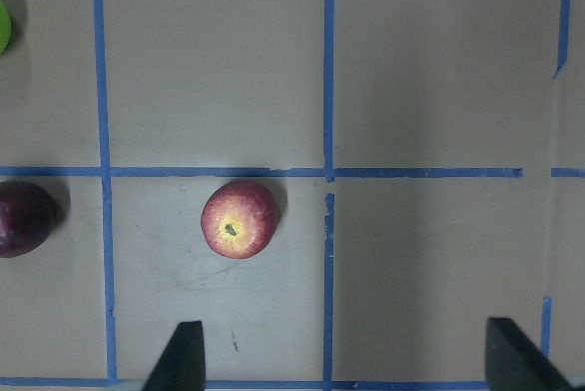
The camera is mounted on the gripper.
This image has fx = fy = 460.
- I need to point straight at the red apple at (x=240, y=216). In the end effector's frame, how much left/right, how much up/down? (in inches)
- Left 3 in; down 1 in
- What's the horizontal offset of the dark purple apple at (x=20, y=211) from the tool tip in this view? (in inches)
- Left 11 in
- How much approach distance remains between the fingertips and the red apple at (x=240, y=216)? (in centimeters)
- Roughly 28 cm
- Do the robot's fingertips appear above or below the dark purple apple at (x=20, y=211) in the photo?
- Below
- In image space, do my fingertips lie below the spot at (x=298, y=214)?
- Yes
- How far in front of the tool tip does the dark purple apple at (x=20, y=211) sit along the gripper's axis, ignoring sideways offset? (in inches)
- Roughly 11 in
